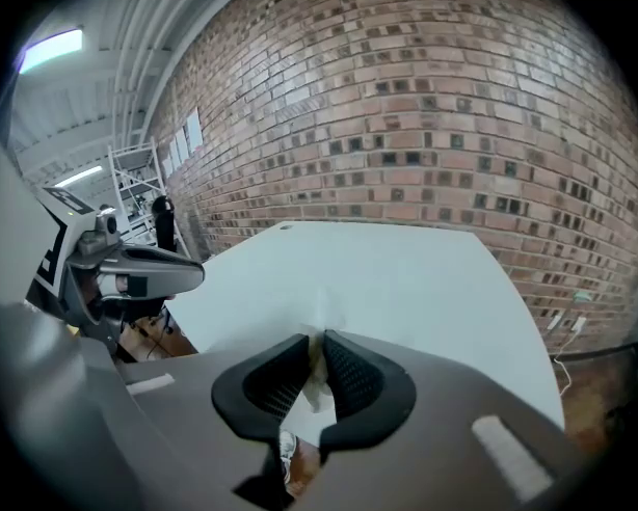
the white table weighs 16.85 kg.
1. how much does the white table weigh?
16.85 kg
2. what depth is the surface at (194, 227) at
1.397 meters
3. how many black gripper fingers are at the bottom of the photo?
there are two black gripper fingers.
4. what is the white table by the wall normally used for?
it's used for putting things on or working at.
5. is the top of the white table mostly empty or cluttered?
empty
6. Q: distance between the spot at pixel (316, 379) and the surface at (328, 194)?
0.608 meters
